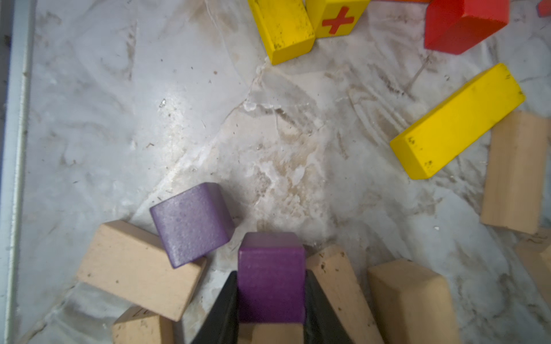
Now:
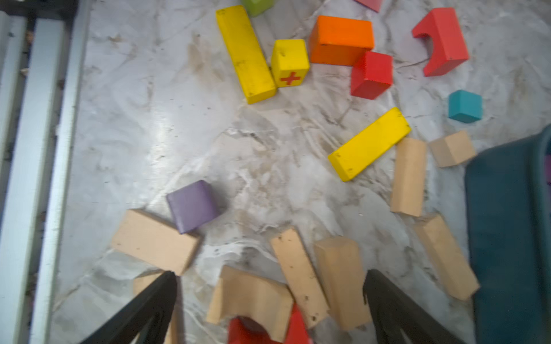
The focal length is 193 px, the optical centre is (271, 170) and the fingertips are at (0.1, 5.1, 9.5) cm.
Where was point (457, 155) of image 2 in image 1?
out of view
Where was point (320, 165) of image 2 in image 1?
[377, 155]
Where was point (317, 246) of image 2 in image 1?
[375, 277]
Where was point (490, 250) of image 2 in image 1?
out of view
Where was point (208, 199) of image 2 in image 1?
[216, 212]
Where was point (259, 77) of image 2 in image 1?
[291, 20]
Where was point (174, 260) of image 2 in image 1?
[168, 300]
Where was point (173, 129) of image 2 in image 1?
[165, 105]
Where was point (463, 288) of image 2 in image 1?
out of view
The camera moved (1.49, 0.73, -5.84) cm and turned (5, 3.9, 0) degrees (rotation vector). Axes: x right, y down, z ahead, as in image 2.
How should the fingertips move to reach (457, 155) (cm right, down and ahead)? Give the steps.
Match in image 1: out of view, so can't triangulate
Depth ~ 20.2 cm
Right of the camera = (x - centre x) * depth / focal length = (457 - 271) * 20.2 / 193 = 19.5 cm
Down from the camera = (y - centre y) * depth / focal length = (155 - 170) * 20.2 / 193 = -1.6 cm
From the fingertips = (right, down, depth) - fingertips = (19.5, -1.6, 20.2) - (0.1, 5.1, 9.5) = (19.4, -6.7, 10.7) cm
Would closing now pinch that exact spot? no
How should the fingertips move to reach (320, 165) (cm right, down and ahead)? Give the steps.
Match in image 1: (377, 155)
Lens distortion: small
Without the rotation = (377, 155) rotated by (-5, -3.9, 0) degrees = (360, 172)
Parallax in x = 360 - 320 = 40 px
Pixels from centre = 360 - 271 = 89 px
Depth = (focal length * move right - pixels from centre * move ahead) / parallax = (193 * 1.49 - 89 * (-5.84)) / 40 = (287.57 - (-519.76)) / 40 = 807.33 / 40 = 20.2 cm
Right of the camera = (x - centre x) * depth / focal length = (320 - 271) * 20.2 / 193 = 5.1 cm
Down from the camera = (y - centre y) * depth / focal length = (165 - 170) * 20.2 / 193 = -0.5 cm
From the fingertips = (right, down, depth) - fingertips = (5.1, -0.5, 20.2) - (0.1, 5.1, 9.5) = (5.0, -5.6, 10.7) cm
Would closing now pinch that exact spot? no
